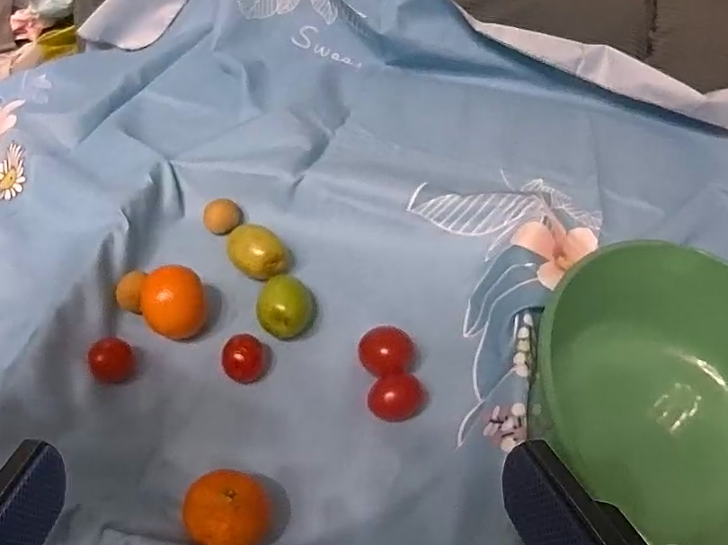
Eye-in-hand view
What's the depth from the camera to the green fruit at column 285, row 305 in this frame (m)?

Around 0.324 metres.

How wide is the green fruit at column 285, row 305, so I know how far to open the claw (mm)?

Around 35 millimetres.

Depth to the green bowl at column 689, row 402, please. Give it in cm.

Around 27.8 centimetres.

